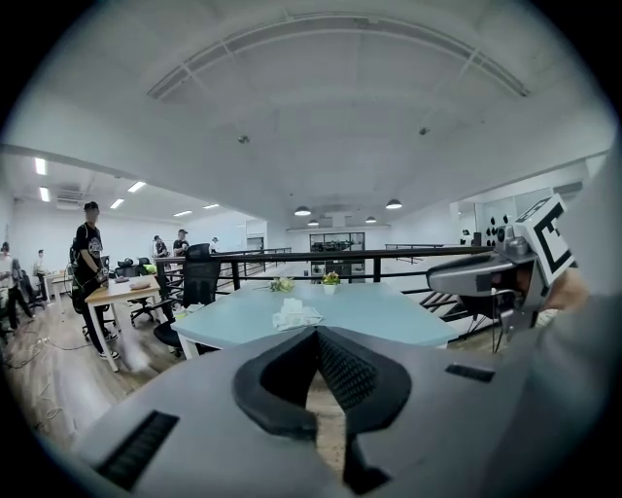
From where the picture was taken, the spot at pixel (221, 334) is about 47 cm away.
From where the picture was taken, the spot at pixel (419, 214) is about 464 cm away.
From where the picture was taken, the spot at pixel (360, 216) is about 681 cm away.
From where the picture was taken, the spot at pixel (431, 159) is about 285 cm away.
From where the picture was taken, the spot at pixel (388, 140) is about 273 cm away.
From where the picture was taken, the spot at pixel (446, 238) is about 340 cm away.
